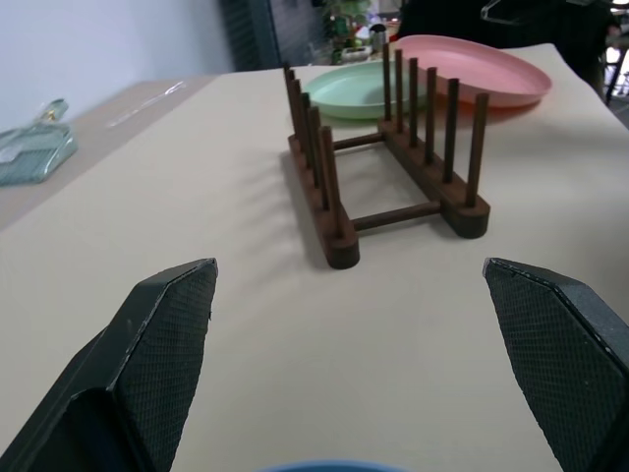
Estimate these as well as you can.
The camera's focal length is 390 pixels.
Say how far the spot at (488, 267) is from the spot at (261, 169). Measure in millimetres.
323 millimetres
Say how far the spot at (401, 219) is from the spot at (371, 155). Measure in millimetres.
129 millimetres
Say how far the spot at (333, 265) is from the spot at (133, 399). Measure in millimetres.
201 millimetres
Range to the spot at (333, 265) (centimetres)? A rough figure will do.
26 centimetres
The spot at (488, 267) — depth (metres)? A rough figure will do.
0.10 metres
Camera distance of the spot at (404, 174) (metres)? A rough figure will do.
0.35 metres
